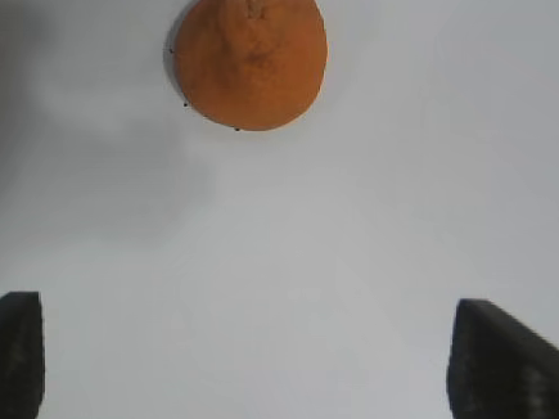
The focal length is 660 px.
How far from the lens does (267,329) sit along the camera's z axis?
14.29 inches

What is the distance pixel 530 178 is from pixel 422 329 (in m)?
0.103

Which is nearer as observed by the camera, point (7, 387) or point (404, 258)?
point (7, 387)

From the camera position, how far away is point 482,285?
36.5 cm

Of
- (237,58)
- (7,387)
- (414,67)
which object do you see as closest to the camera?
(7,387)

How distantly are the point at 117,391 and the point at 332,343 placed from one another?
11.8 cm

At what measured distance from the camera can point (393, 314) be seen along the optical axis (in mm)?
363

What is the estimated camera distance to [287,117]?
13.98 inches

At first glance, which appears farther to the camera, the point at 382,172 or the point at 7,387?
the point at 382,172

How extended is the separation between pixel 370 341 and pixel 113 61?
0.218 metres

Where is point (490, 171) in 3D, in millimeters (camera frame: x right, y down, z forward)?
(117, -21, 373)

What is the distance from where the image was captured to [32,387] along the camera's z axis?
0.116m

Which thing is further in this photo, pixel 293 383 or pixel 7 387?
pixel 293 383

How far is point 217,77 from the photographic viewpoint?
0.335 meters

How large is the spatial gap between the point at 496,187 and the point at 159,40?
21.1cm

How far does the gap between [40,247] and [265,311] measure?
5.21 inches

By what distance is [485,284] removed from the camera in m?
0.365

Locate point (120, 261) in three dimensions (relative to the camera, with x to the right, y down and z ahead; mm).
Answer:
(-90, 29, 369)

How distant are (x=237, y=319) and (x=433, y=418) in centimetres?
11.4

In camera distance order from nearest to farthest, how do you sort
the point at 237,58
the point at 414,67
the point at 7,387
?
the point at 7,387 < the point at 237,58 < the point at 414,67

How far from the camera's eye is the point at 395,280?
1.199 ft

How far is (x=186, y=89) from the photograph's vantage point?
35.4 centimetres

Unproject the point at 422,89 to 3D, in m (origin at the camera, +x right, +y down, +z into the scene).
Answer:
(0.082, -0.069, 0.380)
